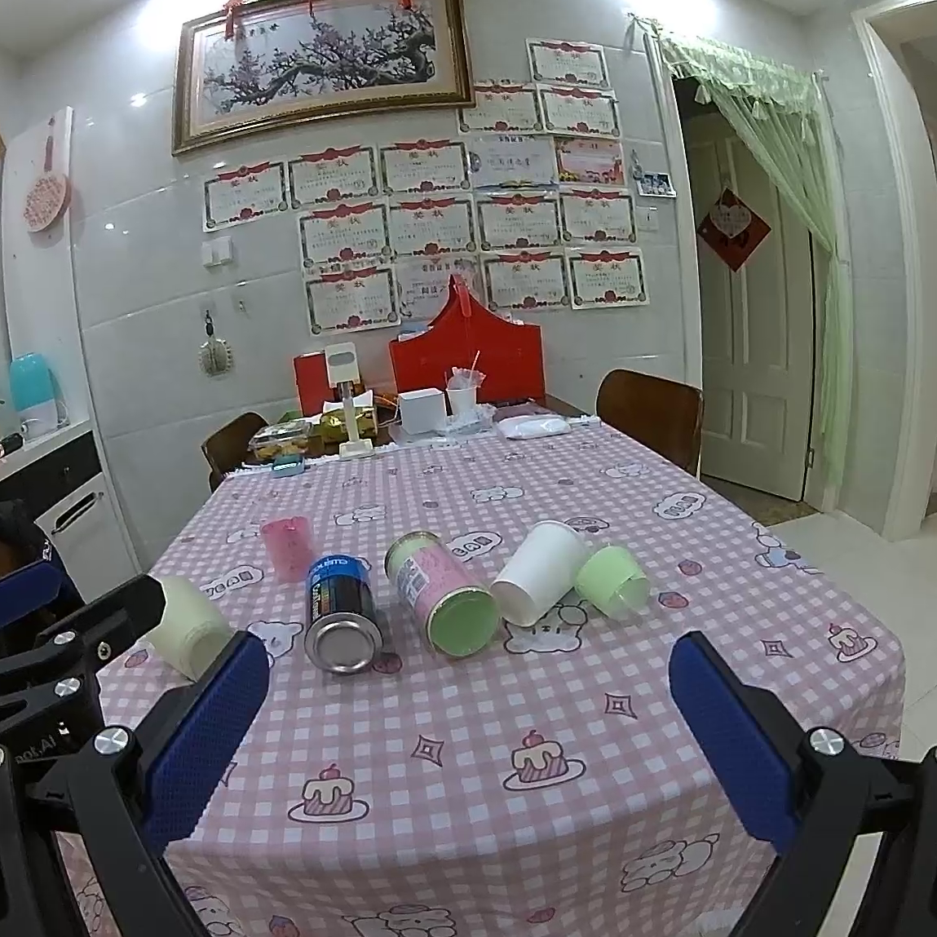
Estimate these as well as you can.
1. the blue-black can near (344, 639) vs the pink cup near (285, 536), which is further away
pink cup
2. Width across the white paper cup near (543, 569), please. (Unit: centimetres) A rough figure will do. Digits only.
6
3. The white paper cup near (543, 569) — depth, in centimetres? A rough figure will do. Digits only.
44
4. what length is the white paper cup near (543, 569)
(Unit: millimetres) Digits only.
106
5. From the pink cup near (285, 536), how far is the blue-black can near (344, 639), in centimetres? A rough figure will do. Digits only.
20
